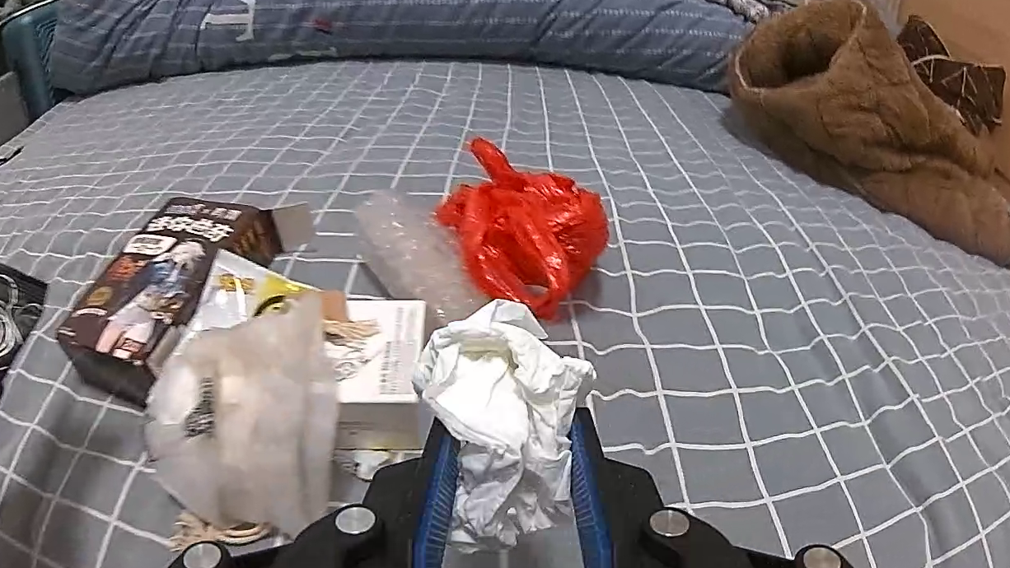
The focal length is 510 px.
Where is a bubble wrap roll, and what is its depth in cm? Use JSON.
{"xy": [407, 252], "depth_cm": 29.0}
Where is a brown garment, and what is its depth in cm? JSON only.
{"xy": [868, 120], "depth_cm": 47.4}
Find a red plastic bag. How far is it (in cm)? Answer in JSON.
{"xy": [530, 227], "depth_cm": 24.3}
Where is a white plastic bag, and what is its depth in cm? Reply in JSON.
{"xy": [250, 416], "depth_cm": 18.5}
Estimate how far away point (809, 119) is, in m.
0.519
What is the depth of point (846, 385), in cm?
28.6
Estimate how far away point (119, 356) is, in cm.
20.9
